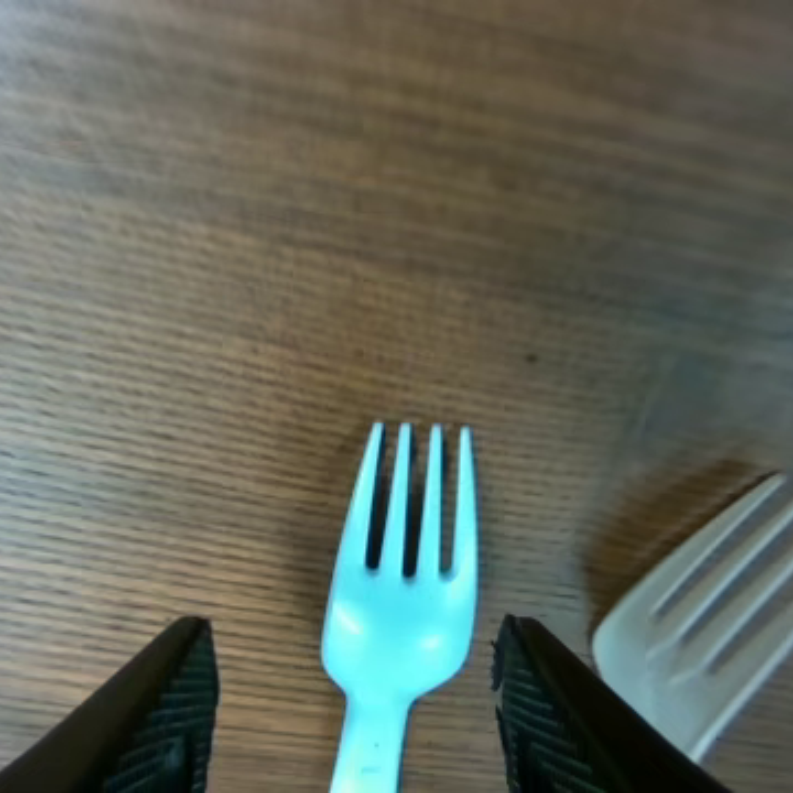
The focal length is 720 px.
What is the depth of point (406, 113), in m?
0.098
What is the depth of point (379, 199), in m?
0.102
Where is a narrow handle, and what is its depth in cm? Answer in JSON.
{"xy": [375, 719], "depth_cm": 13.3}
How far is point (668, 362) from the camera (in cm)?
11.7
